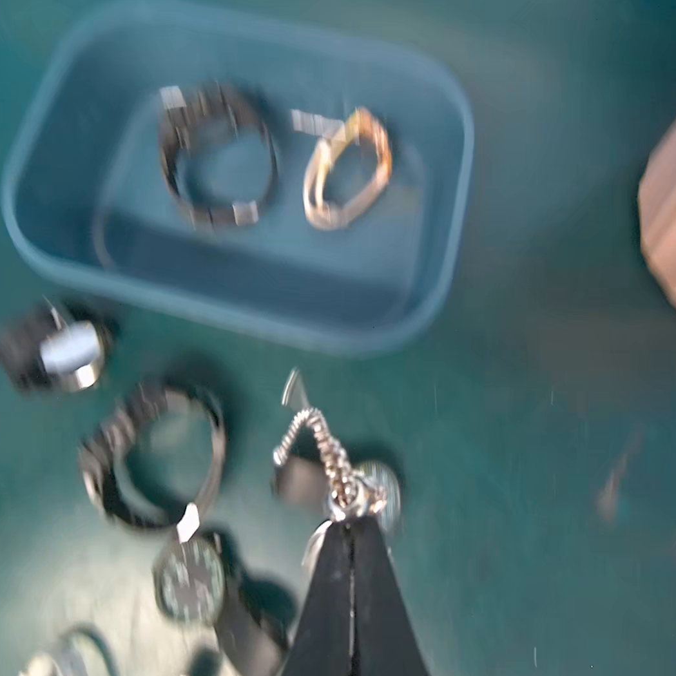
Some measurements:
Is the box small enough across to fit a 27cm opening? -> yep
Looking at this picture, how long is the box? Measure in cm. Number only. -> 25
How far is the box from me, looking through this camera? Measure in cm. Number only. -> 23
